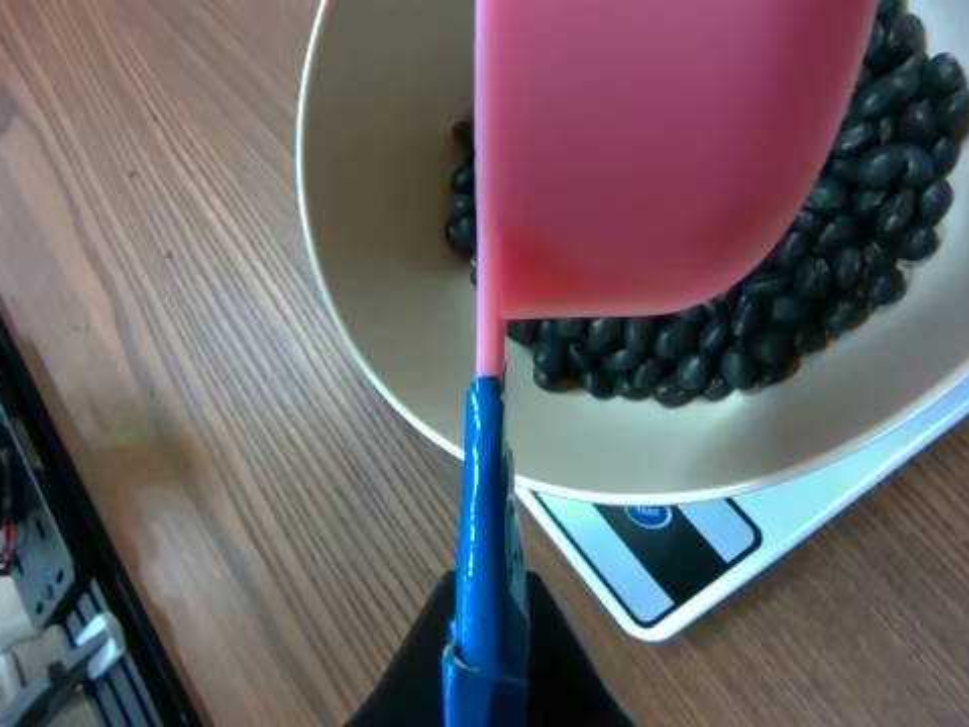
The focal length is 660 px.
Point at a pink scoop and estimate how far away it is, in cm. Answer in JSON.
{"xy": [661, 104], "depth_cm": 7.7}
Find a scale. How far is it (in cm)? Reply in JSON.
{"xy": [657, 588], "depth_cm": 21.3}
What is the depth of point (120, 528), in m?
0.406
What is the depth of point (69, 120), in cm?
42.7
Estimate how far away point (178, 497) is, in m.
0.374
